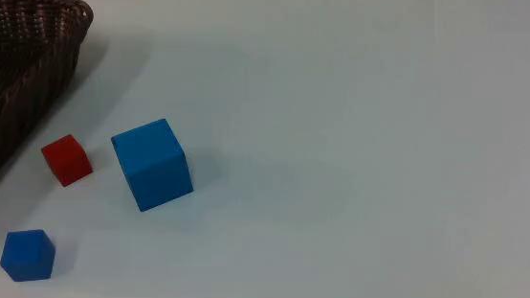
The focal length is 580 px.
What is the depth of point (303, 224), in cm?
47.8
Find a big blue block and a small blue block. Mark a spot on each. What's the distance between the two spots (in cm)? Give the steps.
Big blue block: pixel (149, 152), depth ≈ 47.3 cm
Small blue block: pixel (29, 253), depth ≈ 44.3 cm
Gap across the image ≈ 11.5 cm
Depth gap = 47.3 − 44.3 = 3.0 cm
Distance = √(gap across the image² + depth gap²) = √(11.5² + 3.0²) = 11.9 cm
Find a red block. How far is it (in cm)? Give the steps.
Location: (64, 154)
Opposite edges: (56, 140), (78, 179)
Size in the image = √((78 − 56)² + (179 − 140)²) = 45 px
Actual size ≈ 3.9 cm
Distance from the camera = focal length × actual size ÷ size in the image = 580 × 3.9 ÷ 45 = 50.3 cm
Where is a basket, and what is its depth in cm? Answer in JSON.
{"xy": [18, 37], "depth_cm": 62.9}
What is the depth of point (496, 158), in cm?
51.3
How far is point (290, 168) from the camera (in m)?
0.520
